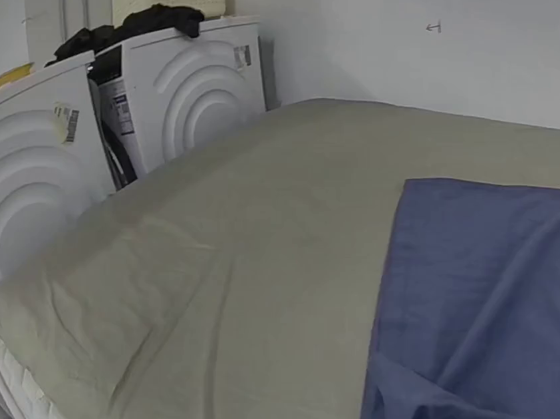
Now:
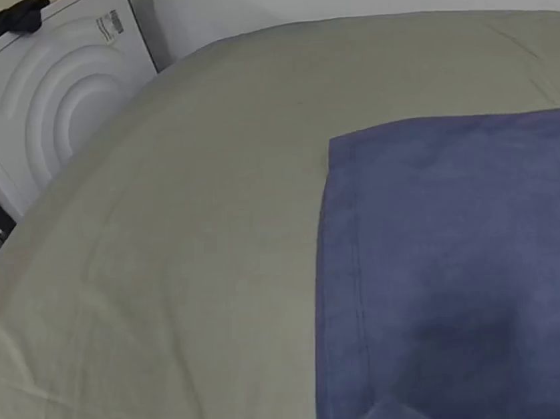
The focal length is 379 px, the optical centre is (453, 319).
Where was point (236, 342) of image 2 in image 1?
[353, 239]
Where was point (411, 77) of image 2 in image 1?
[453, 158]
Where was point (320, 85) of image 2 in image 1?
[400, 151]
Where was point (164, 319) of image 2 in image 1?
[310, 228]
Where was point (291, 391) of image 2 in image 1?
[377, 255]
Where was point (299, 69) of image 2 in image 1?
[385, 138]
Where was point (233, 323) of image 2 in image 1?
[351, 234]
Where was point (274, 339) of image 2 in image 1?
[371, 241]
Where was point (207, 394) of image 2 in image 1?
[335, 253]
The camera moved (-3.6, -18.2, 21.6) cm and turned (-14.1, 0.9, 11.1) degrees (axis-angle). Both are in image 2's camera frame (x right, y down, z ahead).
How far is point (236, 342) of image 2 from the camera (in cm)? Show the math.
Same point in image 1: (353, 239)
Lens distortion: too large to triangulate
Depth ~ 18.0 cm
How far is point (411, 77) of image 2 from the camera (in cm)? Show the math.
Same point in image 1: (453, 158)
Lens distortion: too large to triangulate
Depth ~ 35.0 cm
